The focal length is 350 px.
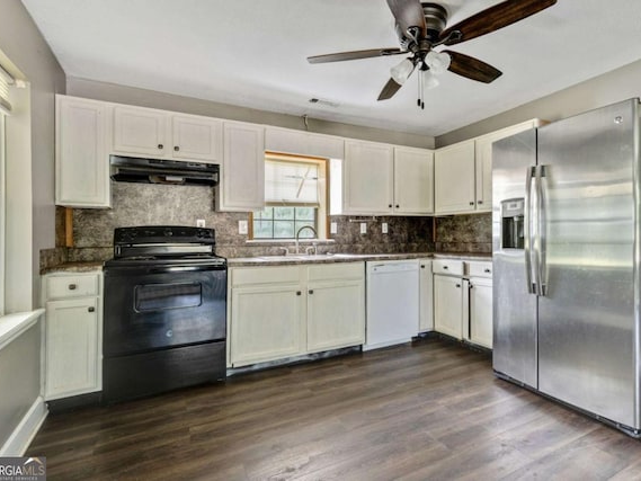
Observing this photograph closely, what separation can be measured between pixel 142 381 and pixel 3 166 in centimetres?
157

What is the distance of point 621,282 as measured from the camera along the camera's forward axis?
192 cm

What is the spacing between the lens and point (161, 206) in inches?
125

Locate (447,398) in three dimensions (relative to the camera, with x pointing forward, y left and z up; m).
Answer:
(2.40, -0.89, -1.10)

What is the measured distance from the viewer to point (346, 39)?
231 cm

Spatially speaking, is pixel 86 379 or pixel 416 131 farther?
pixel 416 131

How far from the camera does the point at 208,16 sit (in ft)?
6.92

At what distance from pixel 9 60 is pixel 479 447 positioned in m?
3.16

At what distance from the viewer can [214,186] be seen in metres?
3.28

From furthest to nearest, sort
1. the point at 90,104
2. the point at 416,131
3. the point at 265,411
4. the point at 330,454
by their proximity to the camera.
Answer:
the point at 416,131
the point at 90,104
the point at 265,411
the point at 330,454

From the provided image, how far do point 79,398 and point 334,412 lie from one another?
1.69 metres

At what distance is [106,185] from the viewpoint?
8.99 feet

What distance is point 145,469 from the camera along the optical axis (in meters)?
1.74

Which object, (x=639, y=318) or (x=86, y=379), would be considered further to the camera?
(x=86, y=379)

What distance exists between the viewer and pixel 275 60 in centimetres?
262

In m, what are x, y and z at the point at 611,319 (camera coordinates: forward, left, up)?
(1.97, -1.69, -0.46)

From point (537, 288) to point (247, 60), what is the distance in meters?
2.64

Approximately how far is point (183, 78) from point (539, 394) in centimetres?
365

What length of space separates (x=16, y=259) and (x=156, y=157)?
120 centimetres

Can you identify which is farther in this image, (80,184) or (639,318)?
(80,184)

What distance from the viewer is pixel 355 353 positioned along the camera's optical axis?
336 cm

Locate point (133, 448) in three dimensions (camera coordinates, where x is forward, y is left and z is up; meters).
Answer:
(1.91, 0.99, -1.11)

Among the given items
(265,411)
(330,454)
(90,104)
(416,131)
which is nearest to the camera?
(330,454)
